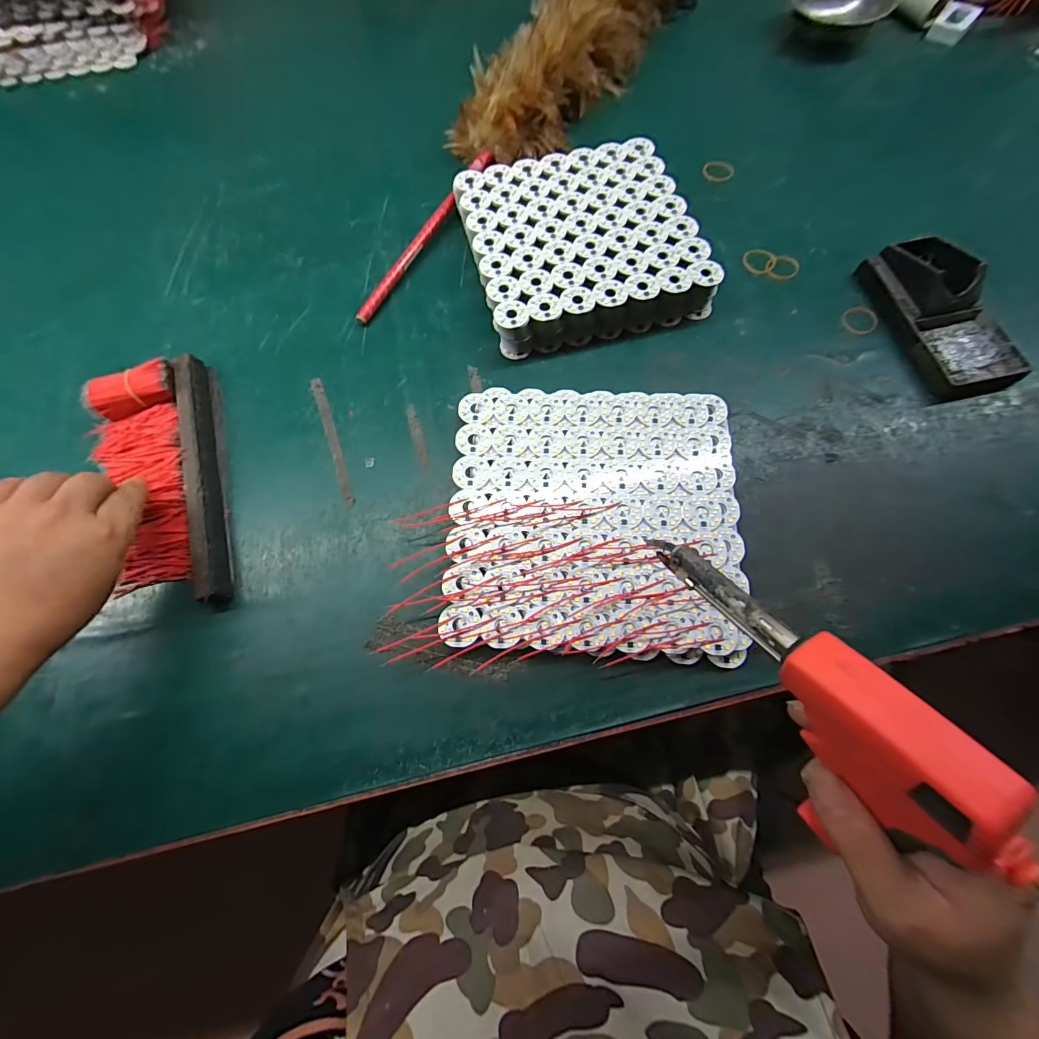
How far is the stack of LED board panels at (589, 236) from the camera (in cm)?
45.0
